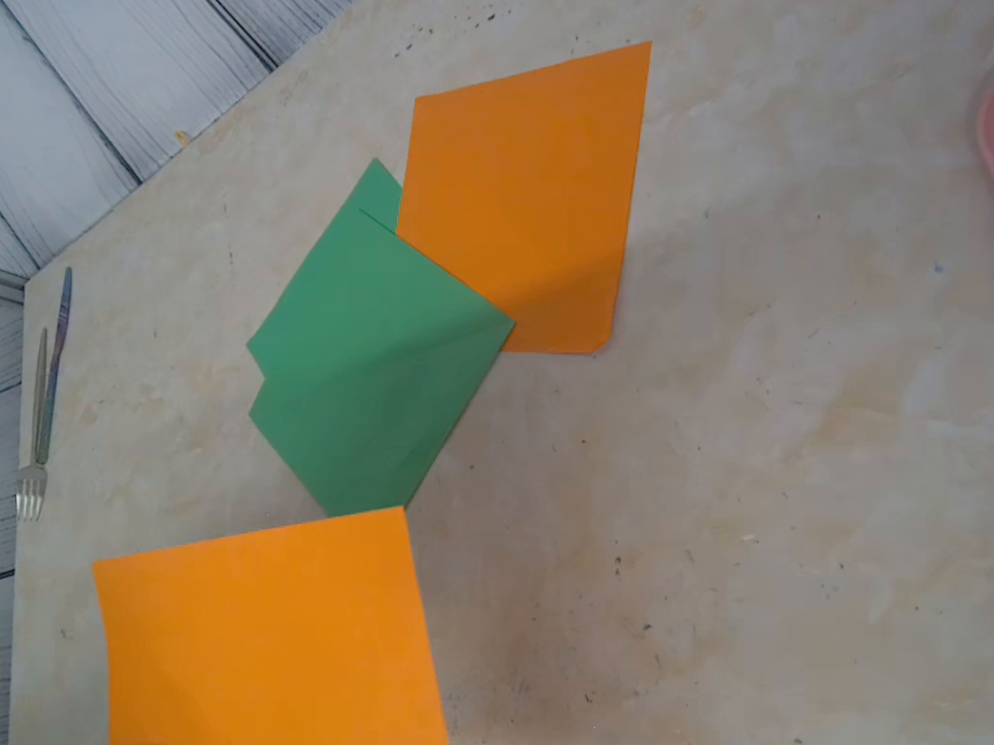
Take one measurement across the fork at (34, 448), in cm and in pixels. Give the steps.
Physical span ≈ 20.5 cm
Edges: (27, 519), (47, 330)
Span in the image = √((47 − 27)² + (519 − 330)²) = 190 px
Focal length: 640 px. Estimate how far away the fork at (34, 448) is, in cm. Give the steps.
Distance from the camera = focal length × physical span ÷ span in the image = 640 × 20.5 ÷ 190 = 69.1 cm
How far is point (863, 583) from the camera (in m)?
0.299
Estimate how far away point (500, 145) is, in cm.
44.9
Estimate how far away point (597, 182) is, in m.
0.405
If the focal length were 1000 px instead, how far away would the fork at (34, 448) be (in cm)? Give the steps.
Distance from the camera = focal length × physical span ÷ span in the image = 1000 × 20.5 ÷ 190 = 107.9 cm
